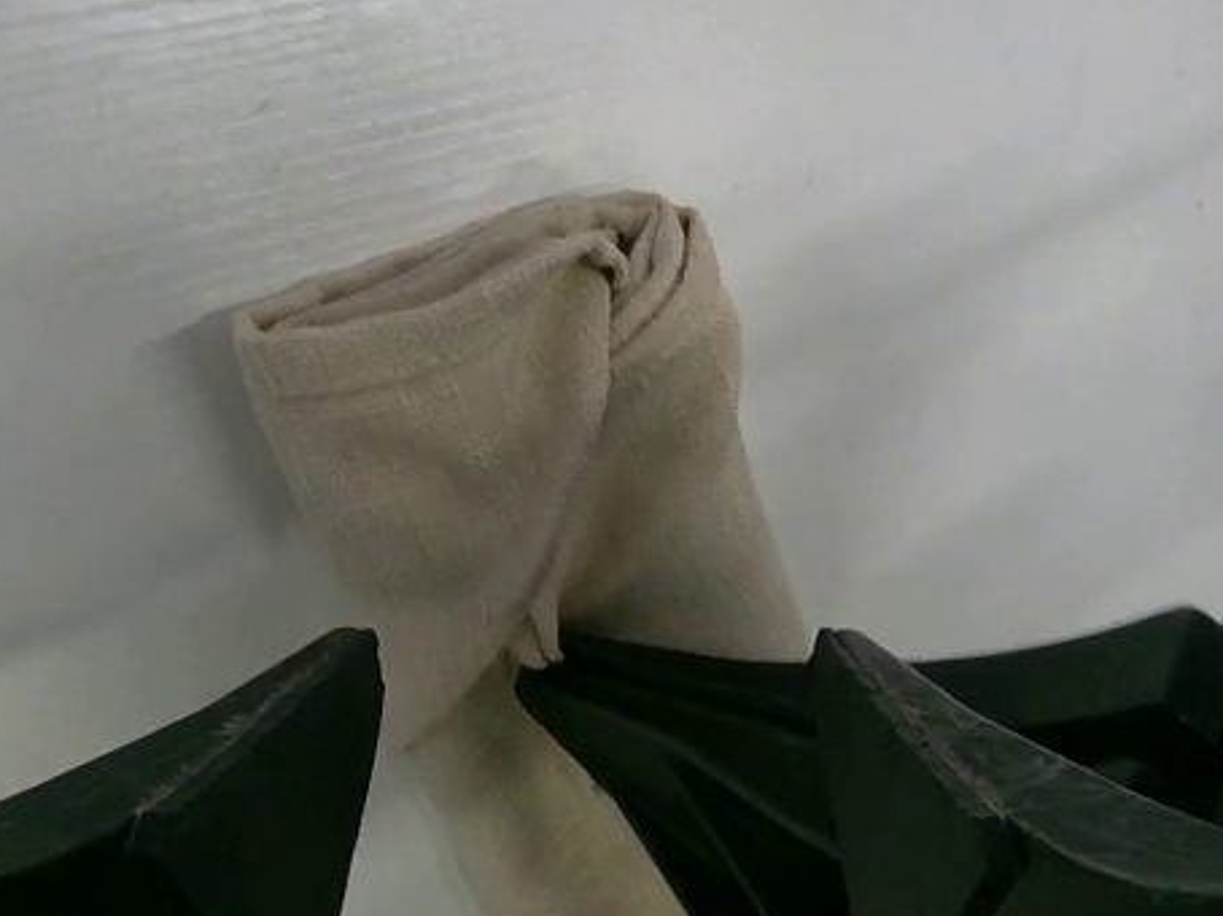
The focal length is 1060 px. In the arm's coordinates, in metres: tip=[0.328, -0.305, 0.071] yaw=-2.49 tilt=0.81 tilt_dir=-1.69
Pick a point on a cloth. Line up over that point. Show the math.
Cloth: pixel (497, 408)
Where the gripper would land: (447, 552)
Gap right in the image ≈ 0.009 m
Gap up in the image ≈ 0.025 m
Image right, in the arm's axes = (cos(yaw), sin(yaw)) = (cos(-2.49), sin(-2.49)) = (-0.795, -0.606)
Image up, in the arm's axes = (-sin(yaw), cos(yaw)) = (0.606, -0.795)
Move = gap right × image right + gap up × image up = 0.009 × (-0.795, -0.606) + 0.025 × (0.606, -0.795) = (0.008, -0.025) m
Target = tip + move = (0.328, -0.305) + (0.008, -0.025) = (0.336, -0.330) m
Length of the move = √(0.008² + (-0.025)²) = 0.026 m
Lined up already (within 0.02 m)? 0.026 ≥ 0.02, so no
